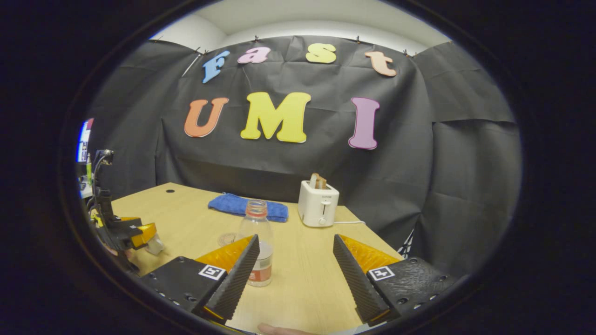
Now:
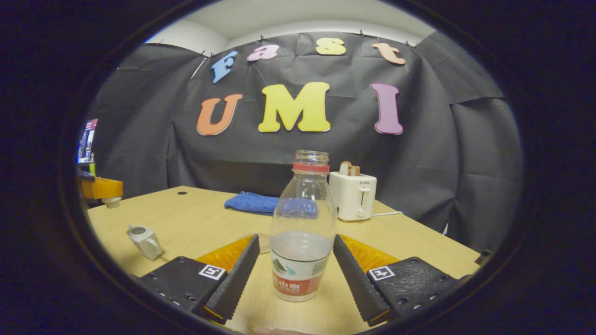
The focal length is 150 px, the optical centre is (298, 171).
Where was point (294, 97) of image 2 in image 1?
[276, 107]
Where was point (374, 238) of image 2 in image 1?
[328, 245]
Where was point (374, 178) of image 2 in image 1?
[337, 193]
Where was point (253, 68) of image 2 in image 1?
[242, 72]
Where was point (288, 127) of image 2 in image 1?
[268, 136]
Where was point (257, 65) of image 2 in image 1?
[246, 69]
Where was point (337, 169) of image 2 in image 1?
[308, 179]
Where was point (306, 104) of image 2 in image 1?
[286, 114]
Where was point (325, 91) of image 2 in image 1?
[306, 103]
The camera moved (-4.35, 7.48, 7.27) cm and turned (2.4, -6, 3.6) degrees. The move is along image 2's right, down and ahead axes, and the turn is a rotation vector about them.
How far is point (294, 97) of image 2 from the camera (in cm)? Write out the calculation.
In image 1: (276, 107)
Lens distortion: too large to triangulate
Depth by eye ≈ 68.8 cm
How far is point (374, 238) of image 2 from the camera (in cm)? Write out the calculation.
In image 1: (328, 245)
Lens distortion: too large to triangulate
Depth by eye ≈ 31.5 cm
